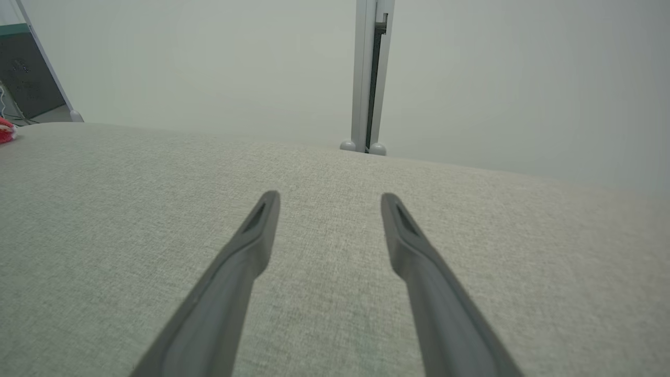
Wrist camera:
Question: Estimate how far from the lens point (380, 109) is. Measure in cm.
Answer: 54.6

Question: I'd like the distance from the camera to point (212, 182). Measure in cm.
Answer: 23.8

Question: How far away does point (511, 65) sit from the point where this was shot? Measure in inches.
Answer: 17.2

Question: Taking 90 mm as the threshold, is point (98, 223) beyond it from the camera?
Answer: Yes.

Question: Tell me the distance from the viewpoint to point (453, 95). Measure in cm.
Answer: 49.0

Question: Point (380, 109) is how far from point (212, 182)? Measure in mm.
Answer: 408

